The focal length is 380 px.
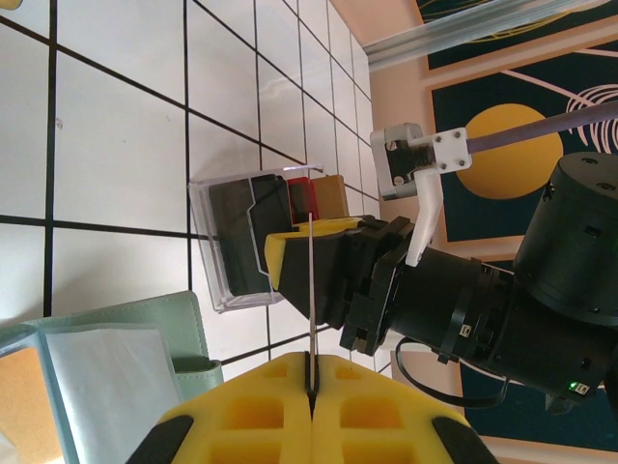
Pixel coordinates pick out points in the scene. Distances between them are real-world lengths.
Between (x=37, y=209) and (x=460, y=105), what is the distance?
0.74 m

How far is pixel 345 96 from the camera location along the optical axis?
0.63 meters

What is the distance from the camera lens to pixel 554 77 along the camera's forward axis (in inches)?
26.45

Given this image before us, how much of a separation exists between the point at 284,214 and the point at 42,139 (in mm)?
159

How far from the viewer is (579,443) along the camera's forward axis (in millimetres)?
607

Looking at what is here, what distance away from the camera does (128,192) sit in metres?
0.24

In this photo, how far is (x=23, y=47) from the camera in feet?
0.64

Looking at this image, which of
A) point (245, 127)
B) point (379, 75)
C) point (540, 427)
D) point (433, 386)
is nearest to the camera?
point (245, 127)

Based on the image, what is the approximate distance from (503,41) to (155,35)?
2.251 feet

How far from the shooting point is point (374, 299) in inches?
7.98

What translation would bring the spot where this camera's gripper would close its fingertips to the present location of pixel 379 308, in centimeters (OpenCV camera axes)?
(3.7, 0.5, 10.8)

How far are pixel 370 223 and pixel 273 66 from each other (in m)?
0.26

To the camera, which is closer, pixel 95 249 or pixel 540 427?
pixel 95 249

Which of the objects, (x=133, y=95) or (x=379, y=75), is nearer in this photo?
(x=133, y=95)

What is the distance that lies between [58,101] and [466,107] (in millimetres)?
712

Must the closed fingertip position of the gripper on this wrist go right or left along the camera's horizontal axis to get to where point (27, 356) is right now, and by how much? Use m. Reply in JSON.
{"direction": "left", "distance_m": 0.126}

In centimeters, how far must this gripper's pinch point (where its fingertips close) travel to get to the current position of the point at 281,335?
30.0

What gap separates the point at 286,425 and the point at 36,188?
19.8 cm

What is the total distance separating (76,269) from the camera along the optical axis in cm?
20.9

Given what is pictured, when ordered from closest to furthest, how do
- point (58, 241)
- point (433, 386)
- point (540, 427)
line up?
point (58, 241)
point (540, 427)
point (433, 386)

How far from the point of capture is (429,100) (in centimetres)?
77.0

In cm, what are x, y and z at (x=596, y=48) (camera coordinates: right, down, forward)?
(49.4, -31.6, 64.7)

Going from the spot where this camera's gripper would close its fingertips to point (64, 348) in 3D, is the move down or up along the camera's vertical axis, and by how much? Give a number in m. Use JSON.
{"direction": "down", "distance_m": 0.020}

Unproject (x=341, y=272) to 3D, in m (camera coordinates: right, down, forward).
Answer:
(0.020, 0.022, 0.227)

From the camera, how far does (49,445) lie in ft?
0.57

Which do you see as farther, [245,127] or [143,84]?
[245,127]

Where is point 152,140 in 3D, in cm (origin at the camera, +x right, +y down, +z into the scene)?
(-10.7, -6.5, 26.3)
